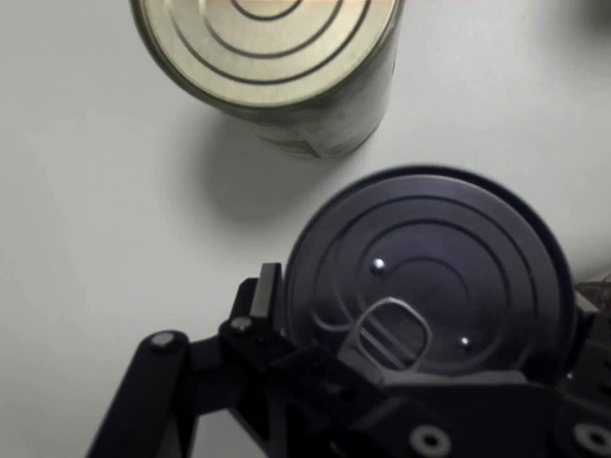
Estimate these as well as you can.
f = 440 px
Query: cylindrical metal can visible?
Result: yes
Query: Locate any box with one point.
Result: not in frame
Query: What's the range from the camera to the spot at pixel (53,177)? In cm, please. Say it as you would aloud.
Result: twenty-four centimetres
